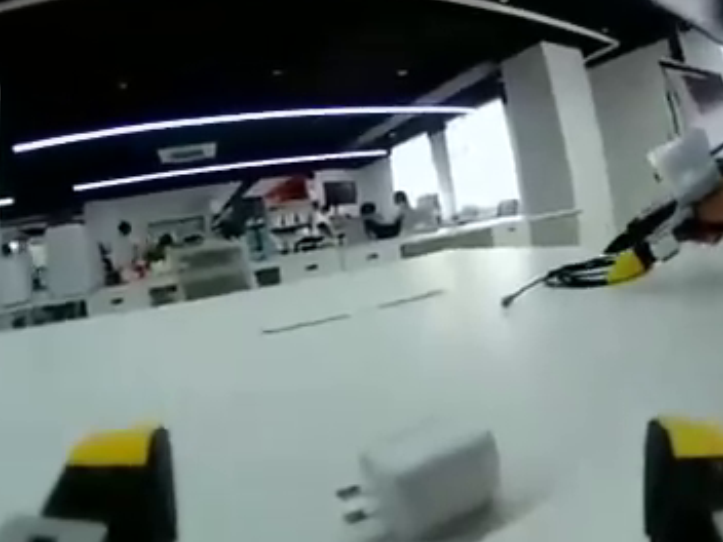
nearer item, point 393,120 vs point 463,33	point 463,33
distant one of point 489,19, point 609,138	point 609,138
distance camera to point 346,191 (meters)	6.33
